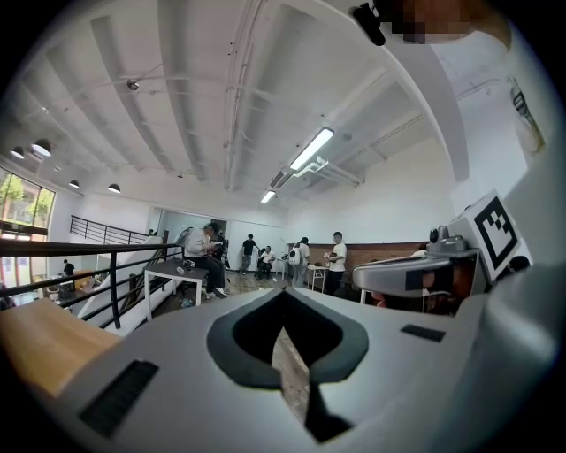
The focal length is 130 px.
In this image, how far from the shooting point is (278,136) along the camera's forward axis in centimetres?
241.5

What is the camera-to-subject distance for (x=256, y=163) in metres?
3.41

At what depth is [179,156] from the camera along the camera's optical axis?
3198 mm

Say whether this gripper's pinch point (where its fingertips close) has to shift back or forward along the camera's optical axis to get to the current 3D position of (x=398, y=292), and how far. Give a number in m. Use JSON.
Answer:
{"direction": "back", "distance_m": 0.026}

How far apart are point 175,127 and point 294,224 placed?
15.644 feet

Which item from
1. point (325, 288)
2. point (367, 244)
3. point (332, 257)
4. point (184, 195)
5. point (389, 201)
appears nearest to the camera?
point (389, 201)

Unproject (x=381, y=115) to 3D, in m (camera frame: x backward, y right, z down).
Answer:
(-1.400, 1.519, -1.658)

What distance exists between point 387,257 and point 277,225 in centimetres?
432.2

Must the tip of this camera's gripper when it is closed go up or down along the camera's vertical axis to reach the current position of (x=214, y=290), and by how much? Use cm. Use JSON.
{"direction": "down", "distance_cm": 108.3}

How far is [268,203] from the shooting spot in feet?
18.51

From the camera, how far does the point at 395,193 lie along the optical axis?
6.341ft

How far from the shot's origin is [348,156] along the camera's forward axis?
2.36 metres

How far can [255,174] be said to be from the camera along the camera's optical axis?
402.4 cm

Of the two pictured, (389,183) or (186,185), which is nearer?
(389,183)

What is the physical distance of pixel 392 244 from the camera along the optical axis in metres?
1.92

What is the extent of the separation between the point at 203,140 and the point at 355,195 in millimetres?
3866

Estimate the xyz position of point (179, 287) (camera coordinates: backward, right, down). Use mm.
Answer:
(-2328, -2247, 1419)

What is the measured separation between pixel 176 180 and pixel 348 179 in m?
5.74

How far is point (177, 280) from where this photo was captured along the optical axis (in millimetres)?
2494

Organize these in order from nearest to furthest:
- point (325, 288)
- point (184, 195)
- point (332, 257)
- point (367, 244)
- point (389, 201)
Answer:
point (389, 201), point (367, 244), point (332, 257), point (325, 288), point (184, 195)

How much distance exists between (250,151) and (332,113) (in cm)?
201.0

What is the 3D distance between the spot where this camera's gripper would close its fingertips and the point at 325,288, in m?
3.75

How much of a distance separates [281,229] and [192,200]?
12.474ft

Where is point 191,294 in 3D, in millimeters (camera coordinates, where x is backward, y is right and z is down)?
(-2238, -1871, 1459)

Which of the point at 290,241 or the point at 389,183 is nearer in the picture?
the point at 389,183

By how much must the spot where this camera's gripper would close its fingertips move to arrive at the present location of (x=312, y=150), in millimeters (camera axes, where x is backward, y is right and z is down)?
(-1920, 501, -1273)

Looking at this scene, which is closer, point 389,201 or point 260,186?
point 389,201
